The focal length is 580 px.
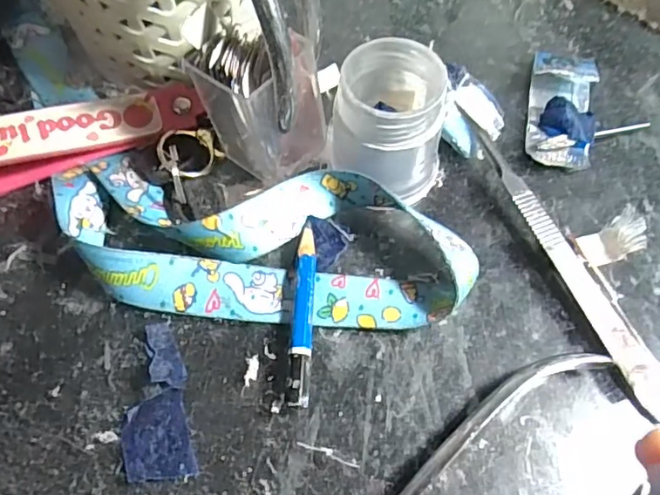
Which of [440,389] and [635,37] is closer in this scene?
[440,389]

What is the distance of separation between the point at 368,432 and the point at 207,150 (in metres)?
0.127

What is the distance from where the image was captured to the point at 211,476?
7.21 inches

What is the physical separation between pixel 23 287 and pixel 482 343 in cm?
16.9

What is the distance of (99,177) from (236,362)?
0.305 ft

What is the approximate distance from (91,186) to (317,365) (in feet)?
0.375

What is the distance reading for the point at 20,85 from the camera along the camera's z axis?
25.5cm

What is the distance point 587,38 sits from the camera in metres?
0.275

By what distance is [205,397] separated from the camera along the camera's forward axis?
19.5cm

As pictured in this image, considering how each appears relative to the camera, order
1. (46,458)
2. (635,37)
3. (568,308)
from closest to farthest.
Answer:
1. (46,458)
2. (568,308)
3. (635,37)

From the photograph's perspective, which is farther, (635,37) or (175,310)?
(635,37)

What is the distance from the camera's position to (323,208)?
22.3 centimetres

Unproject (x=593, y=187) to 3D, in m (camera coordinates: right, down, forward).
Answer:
(0.108, -0.024, 0.237)

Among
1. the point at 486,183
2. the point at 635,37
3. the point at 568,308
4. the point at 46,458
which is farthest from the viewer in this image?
the point at 635,37

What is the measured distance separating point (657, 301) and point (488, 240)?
0.065 metres

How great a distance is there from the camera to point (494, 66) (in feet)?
0.874

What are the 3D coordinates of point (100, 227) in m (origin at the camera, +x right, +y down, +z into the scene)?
(-0.088, -0.008, 0.222)

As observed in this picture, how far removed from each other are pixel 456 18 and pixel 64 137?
7.38 inches

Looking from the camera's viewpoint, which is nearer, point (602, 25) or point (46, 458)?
point (46, 458)

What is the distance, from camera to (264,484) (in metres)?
0.182

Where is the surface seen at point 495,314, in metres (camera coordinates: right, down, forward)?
(0.061, 0.024, 0.212)

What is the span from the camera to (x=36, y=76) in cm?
25.9

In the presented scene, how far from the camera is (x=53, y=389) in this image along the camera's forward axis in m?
0.196
